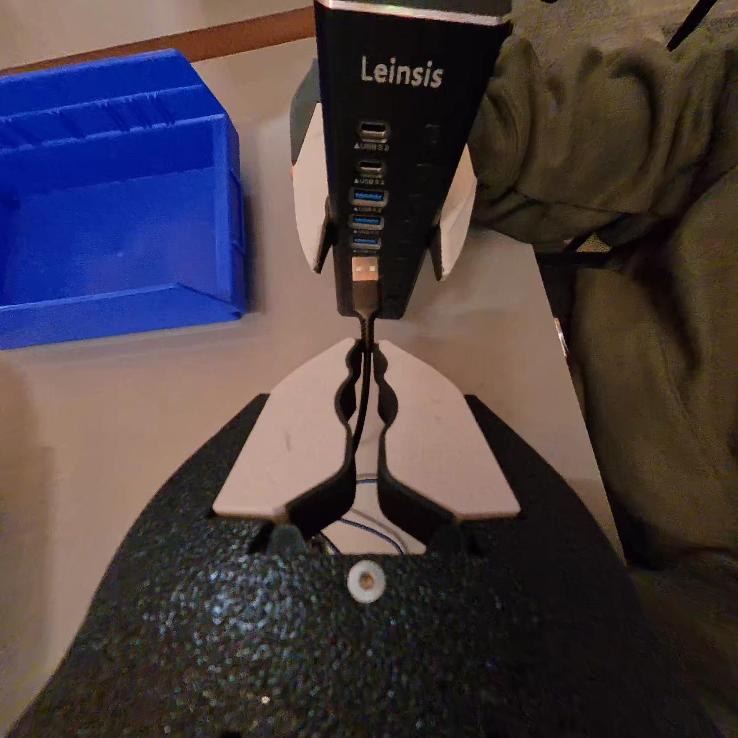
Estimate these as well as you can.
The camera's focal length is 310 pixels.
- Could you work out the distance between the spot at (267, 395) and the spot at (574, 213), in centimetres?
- 32.2 cm
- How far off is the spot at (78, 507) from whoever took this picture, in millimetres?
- 294 mm
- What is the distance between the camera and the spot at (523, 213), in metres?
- 0.285 m
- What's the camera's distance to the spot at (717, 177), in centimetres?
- 24.2 cm
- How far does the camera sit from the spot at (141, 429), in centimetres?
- 30.5 cm
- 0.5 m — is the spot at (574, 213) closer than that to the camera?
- Yes
